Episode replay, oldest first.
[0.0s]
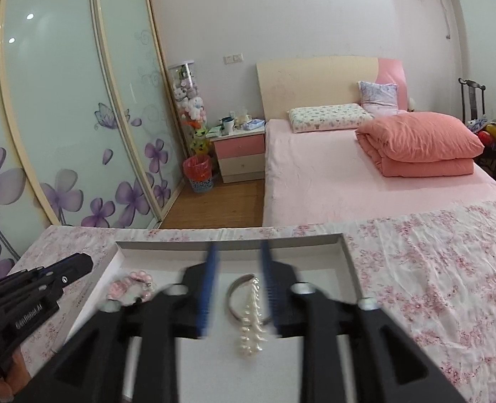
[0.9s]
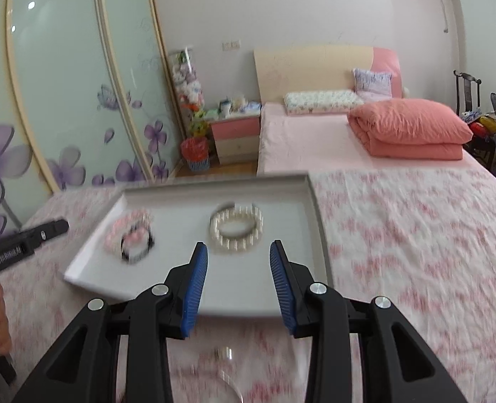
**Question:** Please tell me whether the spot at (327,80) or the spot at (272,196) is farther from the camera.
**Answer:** The spot at (327,80).

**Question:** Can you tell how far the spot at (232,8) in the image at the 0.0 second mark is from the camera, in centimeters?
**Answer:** 143.1 centimeters.

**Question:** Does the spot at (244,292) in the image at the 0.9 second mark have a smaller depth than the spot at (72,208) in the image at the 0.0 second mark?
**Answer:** Yep.

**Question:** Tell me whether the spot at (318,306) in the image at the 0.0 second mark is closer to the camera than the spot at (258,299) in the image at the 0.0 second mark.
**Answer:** Yep.

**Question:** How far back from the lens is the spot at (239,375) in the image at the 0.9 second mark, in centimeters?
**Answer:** 14.0 centimeters.

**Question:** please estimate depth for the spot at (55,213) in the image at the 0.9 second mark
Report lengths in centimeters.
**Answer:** 39.7 centimeters.

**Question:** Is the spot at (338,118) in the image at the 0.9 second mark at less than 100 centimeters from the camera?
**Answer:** Nope.

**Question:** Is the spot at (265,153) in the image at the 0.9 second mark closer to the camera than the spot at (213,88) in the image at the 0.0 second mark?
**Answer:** Yep.

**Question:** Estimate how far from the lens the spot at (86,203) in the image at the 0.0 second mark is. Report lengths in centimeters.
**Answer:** 97.1 centimeters.

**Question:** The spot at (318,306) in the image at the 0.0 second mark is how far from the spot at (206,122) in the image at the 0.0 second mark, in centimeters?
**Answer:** 220.5 centimeters.

